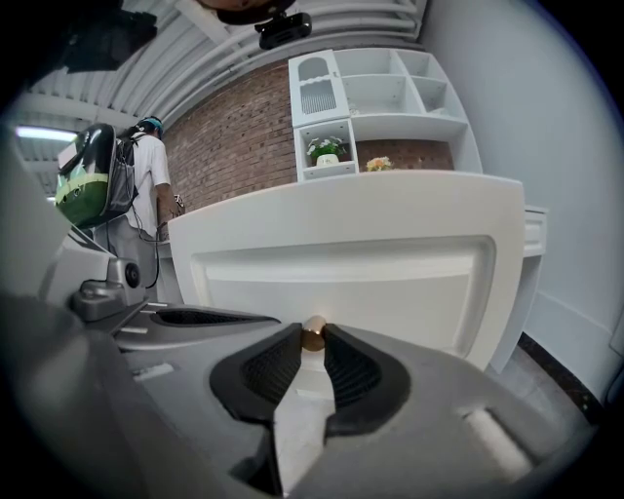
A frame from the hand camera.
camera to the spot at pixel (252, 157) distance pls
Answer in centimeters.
About 103.6 centimeters
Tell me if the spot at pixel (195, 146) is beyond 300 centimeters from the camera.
No
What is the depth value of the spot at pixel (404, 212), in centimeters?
About 8.9 centimeters
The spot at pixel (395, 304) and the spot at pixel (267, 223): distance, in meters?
About 0.113 meters
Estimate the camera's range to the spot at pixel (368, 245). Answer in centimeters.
About 9.9 centimeters
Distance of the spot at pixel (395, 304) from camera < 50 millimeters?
No
